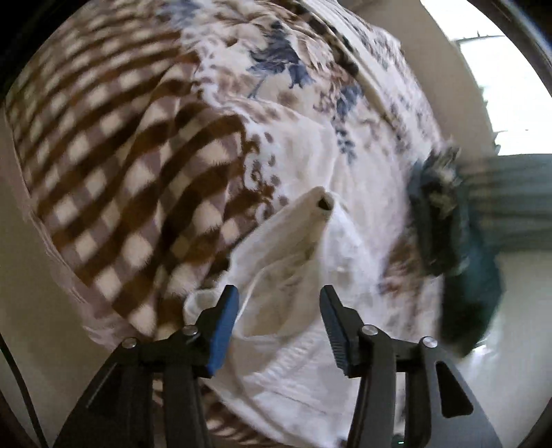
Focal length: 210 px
At which pixel can you see a floral quilt, and how far away, in mm?

(293,69), 246 millimeters

Depth of the spot at pixel (126,315) from the viewer in mm?

118

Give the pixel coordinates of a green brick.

Not in this picture

how much deeper in the frame is the spot at pixel (391,274) than the brown checked blanket located at (120,172)
Use mm.

242

